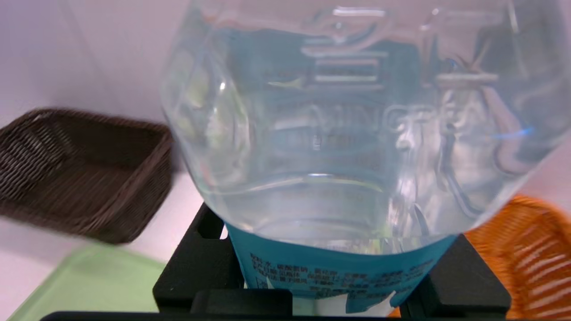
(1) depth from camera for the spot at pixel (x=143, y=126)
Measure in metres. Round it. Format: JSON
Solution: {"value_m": 0.46}
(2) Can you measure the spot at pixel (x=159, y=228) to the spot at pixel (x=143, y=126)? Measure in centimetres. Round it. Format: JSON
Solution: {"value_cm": 16}
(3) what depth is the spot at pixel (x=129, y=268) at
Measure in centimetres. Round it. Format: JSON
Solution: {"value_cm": 39}
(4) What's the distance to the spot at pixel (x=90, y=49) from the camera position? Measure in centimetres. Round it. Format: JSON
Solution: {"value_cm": 40}
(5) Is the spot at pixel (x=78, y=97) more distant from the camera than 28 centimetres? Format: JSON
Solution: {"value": true}
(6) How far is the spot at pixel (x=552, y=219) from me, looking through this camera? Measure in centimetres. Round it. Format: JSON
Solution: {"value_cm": 32}
